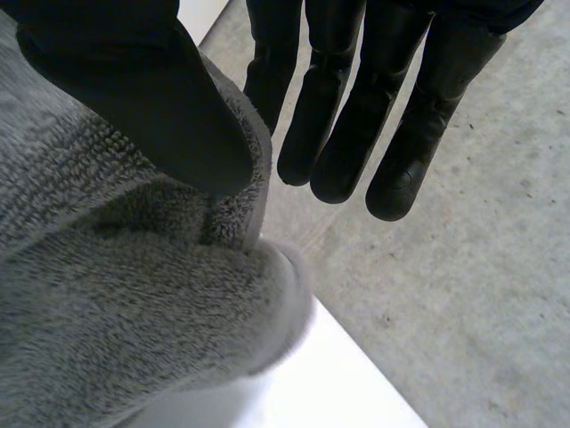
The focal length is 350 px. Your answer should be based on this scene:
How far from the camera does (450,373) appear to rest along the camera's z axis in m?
0.591

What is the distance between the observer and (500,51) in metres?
0.588

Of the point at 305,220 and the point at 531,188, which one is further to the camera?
the point at 305,220

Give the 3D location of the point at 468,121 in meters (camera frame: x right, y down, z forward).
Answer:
(0.324, -0.155, 0.604)

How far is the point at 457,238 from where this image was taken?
0.600m

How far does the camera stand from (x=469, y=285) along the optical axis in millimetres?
585

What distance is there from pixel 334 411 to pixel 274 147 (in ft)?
1.708

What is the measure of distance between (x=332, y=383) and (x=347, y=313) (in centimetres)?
16.1

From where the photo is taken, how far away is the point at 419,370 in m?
0.613

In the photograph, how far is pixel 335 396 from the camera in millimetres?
527

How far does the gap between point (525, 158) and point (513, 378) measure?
0.351 meters

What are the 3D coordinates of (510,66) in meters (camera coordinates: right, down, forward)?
(0.382, -0.241, 0.579)

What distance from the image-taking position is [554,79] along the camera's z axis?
55.0 centimetres

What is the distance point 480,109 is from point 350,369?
1.631 feet

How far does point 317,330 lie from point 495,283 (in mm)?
306

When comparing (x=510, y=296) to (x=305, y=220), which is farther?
(x=305, y=220)

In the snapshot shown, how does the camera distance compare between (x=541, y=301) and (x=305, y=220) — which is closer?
(x=541, y=301)

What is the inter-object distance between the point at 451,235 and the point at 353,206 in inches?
7.20

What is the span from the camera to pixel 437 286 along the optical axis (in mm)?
609

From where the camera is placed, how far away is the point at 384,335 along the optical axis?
64.4 centimetres

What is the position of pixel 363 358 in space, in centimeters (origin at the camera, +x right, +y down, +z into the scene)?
(15.0, 27.1, 64.1)
